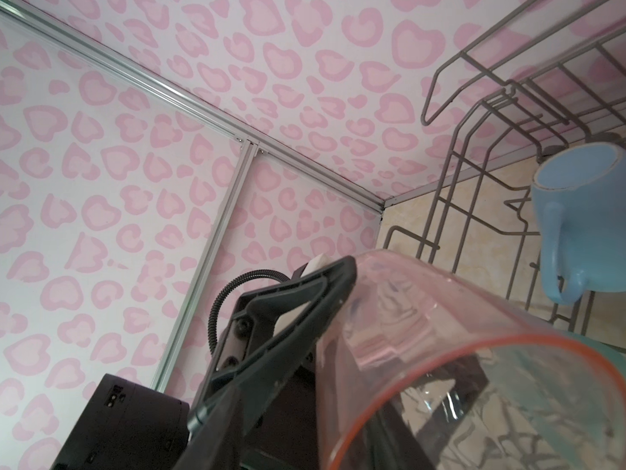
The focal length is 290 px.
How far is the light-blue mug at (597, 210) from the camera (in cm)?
23.6
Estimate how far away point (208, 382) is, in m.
0.14
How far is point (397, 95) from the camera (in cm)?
48.0
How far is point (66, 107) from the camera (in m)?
0.61
